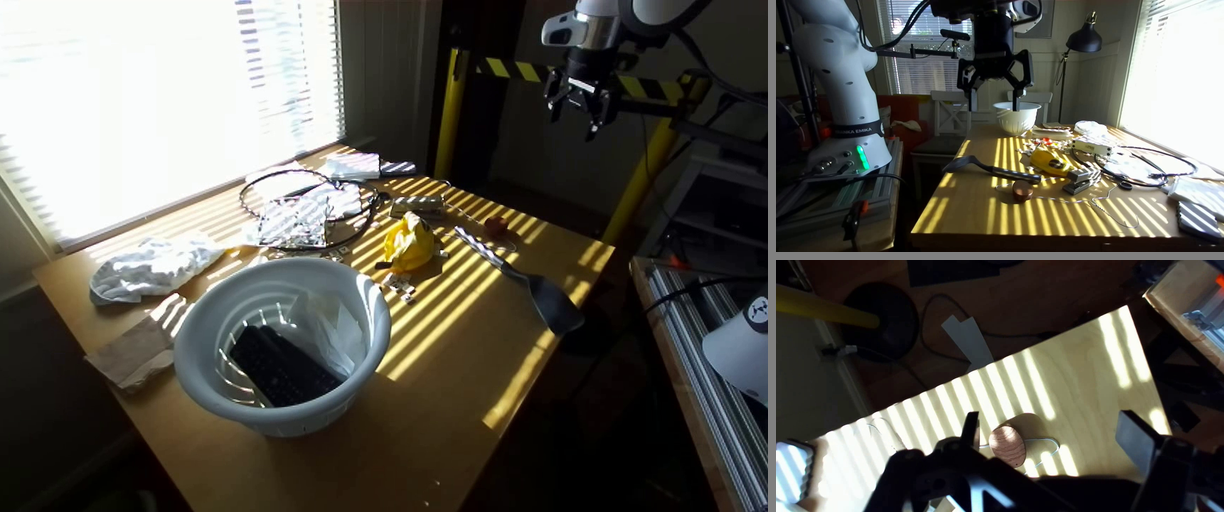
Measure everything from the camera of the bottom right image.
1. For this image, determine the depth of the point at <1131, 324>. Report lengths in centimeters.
37.9 cm
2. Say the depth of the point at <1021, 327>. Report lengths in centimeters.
114.2 cm
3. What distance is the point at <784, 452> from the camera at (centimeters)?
42.4 cm
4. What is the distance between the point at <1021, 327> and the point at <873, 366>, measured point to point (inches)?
28.9 in
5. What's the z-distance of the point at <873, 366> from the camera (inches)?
48.8 in
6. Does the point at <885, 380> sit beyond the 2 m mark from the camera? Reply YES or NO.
NO
